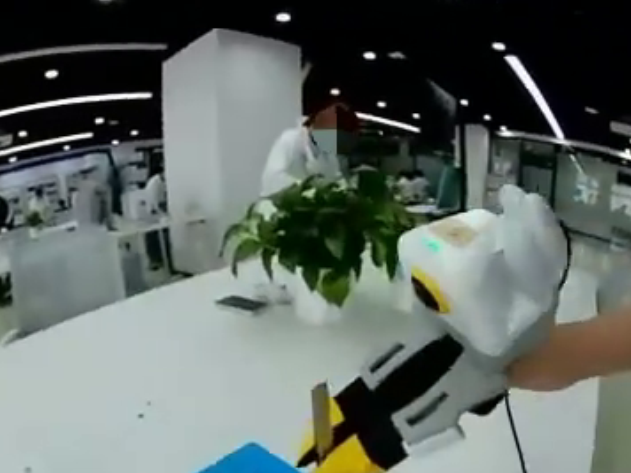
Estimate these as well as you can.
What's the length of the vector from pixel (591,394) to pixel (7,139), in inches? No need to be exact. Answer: The distance is about 223 inches.
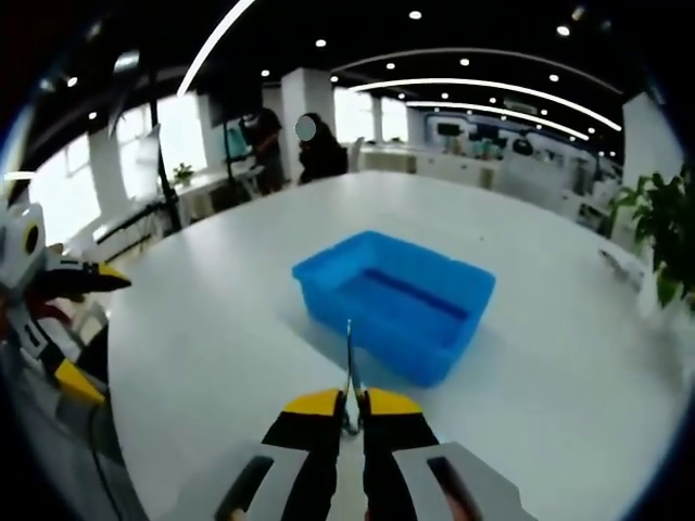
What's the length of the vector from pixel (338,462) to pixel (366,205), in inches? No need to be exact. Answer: The distance is about 21 inches.
